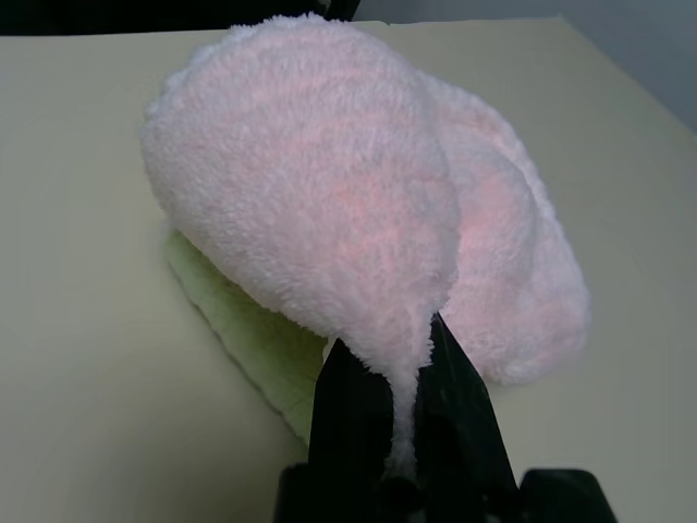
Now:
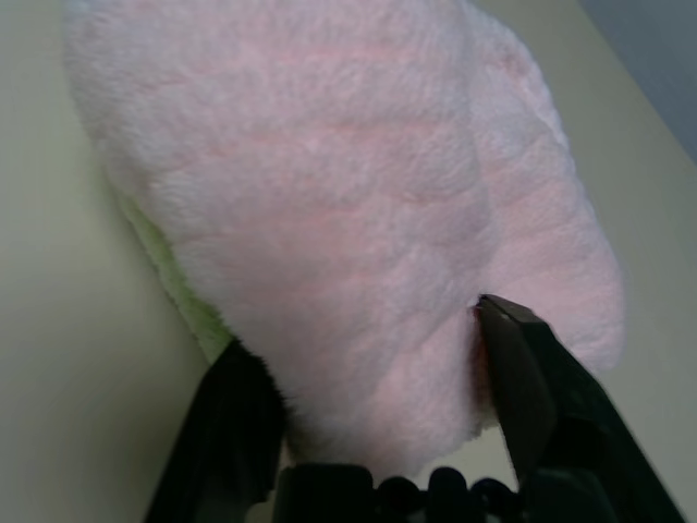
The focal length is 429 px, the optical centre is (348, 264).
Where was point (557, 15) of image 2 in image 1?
[542, 33]
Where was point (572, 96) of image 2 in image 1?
[567, 108]
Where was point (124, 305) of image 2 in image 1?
[206, 366]
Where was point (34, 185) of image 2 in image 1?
[129, 283]
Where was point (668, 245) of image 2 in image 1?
[689, 235]
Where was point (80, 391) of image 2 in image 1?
[184, 436]
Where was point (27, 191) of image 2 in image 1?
[125, 288]
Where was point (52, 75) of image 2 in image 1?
[128, 194]
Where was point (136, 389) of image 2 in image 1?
[224, 430]
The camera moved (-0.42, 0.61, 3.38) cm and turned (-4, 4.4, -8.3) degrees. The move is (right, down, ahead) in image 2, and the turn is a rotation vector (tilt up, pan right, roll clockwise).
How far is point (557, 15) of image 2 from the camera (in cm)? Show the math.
In image 1: (542, 33)
Lens distortion: small
With the camera's turn undone = (542, 33) rotated by (4, -4.4, 8.3) degrees = (543, 31)
Parallax in y = 31 − 15 = 16 px
Pixels from centre = 31 − 264 = -233 px
Depth = (focal length × move down − pixels from centre × move ahead) ÷ parallax = (429 × 0.61 − (-233) × 3.38) ÷ 16 = (261.69 − (-787.54)) ÷ 16 = 1049.23 ÷ 16 = 65.6 cm
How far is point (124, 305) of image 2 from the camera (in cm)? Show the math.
In image 1: (206, 366)
Lens distortion: small
With the camera's turn undone = (206, 366) rotated by (4, -4.4, 8.3) degrees = (159, 313)
Parallax in x = 159 − 124 = 35 px
Pixels from centre = 159 − 348 = -189 px
Depth = (focal length × move right − pixels from centre × move ahead) ÷ parallax = (429 × (-0.42) − (-189) × 3.38) ÷ 35 = (-180.18 − (-638.82)) ÷ 35 = 458.64 ÷ 35 = 13.1 cm
